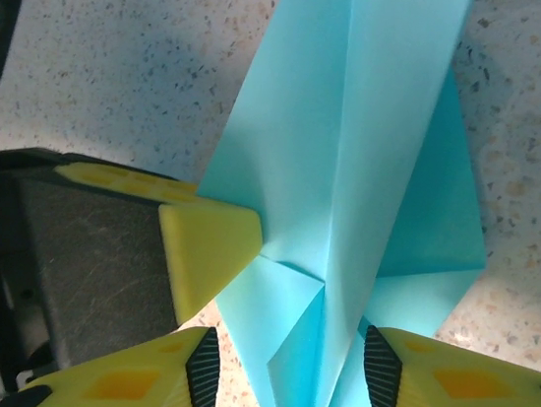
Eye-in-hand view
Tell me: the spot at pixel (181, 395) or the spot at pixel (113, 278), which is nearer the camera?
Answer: the spot at pixel (181, 395)
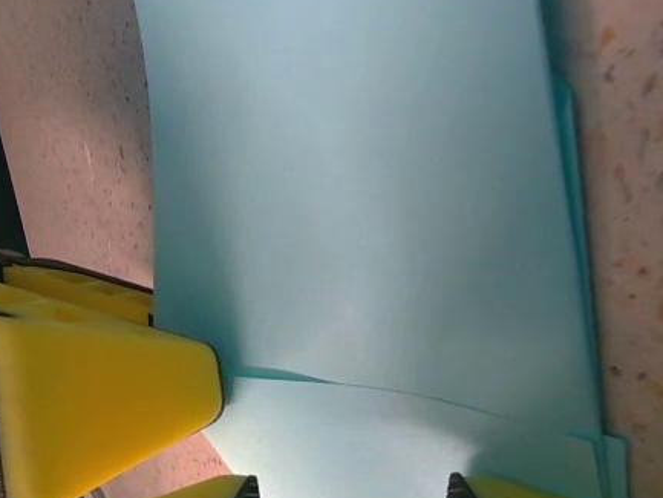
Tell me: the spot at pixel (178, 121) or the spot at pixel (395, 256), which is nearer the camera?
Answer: the spot at pixel (395, 256)
